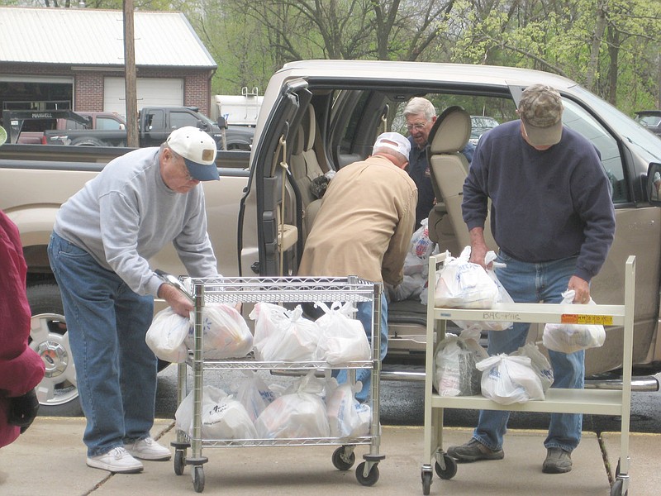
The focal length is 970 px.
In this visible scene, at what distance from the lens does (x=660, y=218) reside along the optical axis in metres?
5.30

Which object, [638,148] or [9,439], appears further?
[638,148]

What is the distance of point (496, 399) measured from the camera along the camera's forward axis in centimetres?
430

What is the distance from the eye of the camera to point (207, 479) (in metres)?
4.67

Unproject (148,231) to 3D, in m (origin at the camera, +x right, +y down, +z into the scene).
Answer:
(-0.87, -0.08, 4.64)

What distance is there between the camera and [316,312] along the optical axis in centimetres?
560

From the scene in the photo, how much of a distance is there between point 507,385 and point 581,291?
0.58 metres

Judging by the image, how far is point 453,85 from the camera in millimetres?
5457

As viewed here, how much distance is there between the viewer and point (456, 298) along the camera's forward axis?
430cm

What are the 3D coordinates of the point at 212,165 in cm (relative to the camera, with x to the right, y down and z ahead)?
(-54, -38, 447)

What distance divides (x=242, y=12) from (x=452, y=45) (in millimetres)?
9058

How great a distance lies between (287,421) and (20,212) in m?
2.31

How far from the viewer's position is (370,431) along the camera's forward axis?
176 inches

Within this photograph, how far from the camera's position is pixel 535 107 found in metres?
4.39

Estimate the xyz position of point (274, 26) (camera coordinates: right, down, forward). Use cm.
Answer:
(-226, -899, 3922)

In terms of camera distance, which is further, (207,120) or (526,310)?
(207,120)

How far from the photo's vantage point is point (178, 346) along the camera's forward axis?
14.2 feet

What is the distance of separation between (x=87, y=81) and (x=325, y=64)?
111 feet

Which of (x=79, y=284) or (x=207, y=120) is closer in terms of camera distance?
(x=79, y=284)

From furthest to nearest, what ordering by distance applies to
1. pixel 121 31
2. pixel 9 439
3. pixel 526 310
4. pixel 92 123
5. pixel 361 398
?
1. pixel 121 31
2. pixel 92 123
3. pixel 361 398
4. pixel 526 310
5. pixel 9 439

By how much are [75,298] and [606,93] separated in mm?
31675

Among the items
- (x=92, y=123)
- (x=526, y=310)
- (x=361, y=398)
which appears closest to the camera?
(x=526, y=310)

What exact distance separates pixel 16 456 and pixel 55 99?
35456 millimetres
